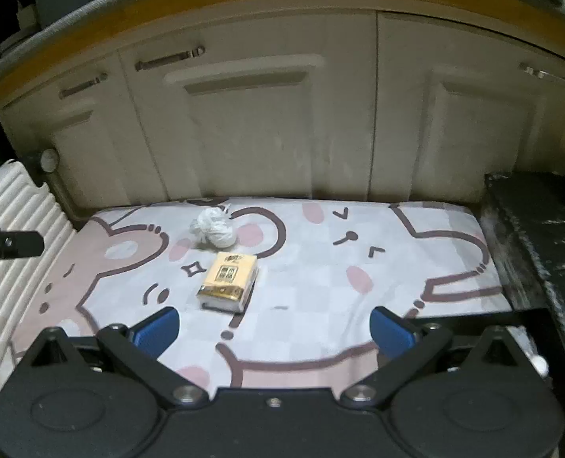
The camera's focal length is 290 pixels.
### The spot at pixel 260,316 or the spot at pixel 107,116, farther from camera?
spot at pixel 107,116

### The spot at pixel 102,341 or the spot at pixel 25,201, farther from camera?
spot at pixel 25,201

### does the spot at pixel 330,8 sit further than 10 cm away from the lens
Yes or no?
Yes

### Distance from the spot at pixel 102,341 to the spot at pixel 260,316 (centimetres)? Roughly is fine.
26

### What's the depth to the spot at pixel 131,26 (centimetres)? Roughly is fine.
27

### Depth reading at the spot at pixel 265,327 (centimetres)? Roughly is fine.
31

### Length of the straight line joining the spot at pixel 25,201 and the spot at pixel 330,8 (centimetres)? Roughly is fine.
55

